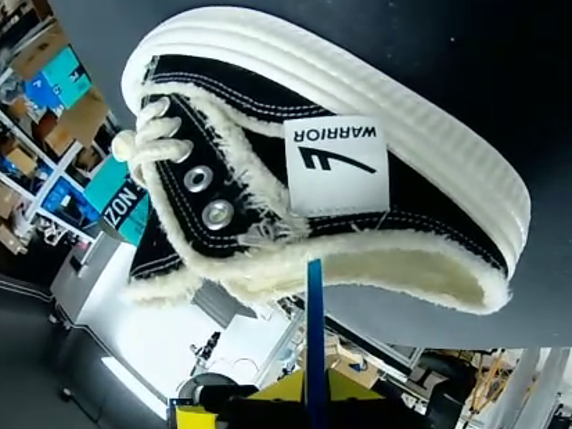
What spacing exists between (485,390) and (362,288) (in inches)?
105.22

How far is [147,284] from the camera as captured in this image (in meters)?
0.101

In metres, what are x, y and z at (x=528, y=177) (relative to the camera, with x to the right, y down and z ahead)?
(0.102, -0.021, 0.093)

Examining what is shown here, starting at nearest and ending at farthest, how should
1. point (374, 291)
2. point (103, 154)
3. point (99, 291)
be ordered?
point (374, 291) → point (103, 154) → point (99, 291)

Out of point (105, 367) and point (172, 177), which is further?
point (105, 367)

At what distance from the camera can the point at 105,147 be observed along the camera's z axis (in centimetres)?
253.7

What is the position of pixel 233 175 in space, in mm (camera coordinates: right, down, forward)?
(-19, -15, 106)

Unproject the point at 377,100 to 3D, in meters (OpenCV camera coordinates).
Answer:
(0.035, -0.046, 0.105)

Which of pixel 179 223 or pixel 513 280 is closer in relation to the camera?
pixel 179 223

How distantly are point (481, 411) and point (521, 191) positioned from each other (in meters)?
2.992

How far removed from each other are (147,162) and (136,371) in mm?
3664

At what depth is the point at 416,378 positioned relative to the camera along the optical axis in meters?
2.187

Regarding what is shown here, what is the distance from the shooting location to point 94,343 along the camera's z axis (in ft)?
8.865

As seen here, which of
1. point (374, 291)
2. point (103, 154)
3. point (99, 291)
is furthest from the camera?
point (99, 291)

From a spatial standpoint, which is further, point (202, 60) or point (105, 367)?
point (105, 367)

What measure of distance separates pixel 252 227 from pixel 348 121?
51 mm

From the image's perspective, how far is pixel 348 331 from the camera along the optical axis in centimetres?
128.5

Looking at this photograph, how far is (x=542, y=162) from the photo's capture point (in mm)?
82

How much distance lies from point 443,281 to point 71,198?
3.291 meters

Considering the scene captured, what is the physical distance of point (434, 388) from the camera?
6.174 ft

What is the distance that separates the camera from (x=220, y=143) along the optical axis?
0.109m

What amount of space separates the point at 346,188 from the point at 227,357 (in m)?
3.108

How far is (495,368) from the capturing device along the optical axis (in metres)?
1.896
